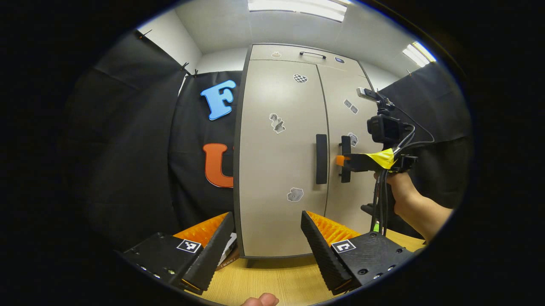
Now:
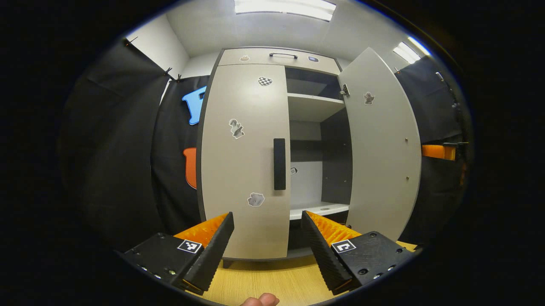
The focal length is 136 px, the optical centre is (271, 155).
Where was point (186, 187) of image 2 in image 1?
[206, 183]
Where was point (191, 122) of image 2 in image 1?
[211, 117]
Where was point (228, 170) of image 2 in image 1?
[269, 165]
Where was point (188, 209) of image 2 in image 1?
[206, 207]
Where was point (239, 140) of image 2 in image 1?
[281, 135]
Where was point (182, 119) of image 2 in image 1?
[201, 114]
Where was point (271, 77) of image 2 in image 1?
[305, 75]
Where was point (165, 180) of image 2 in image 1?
[182, 176]
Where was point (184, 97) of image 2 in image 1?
[202, 93]
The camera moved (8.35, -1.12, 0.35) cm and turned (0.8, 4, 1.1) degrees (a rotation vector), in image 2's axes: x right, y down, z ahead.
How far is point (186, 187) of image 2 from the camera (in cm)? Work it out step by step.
Same point in image 1: (206, 183)
Lens distortion: too large to triangulate
Depth by eye ≈ 70.6 cm
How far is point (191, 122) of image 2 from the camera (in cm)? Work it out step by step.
Same point in image 1: (211, 117)
Lens distortion: too large to triangulate
Depth by eye ≈ 77.8 cm
